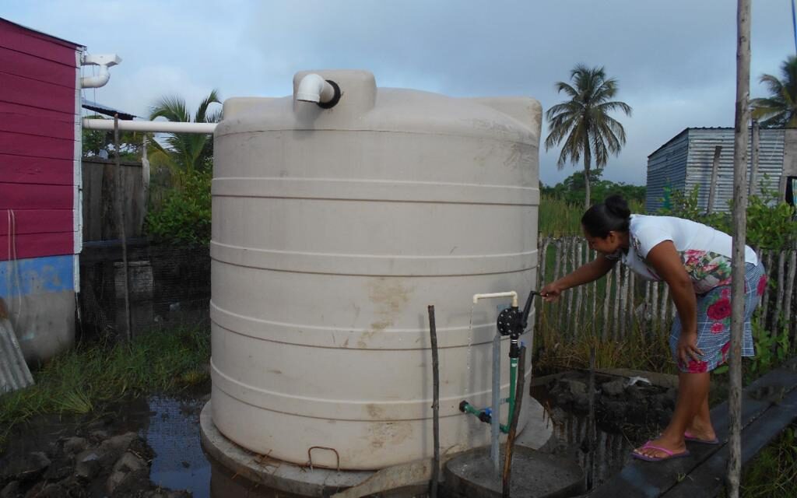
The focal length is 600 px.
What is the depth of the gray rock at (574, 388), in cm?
539.1
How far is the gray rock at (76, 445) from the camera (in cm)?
407.4
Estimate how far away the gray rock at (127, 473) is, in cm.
375.0
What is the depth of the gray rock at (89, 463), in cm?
377.7
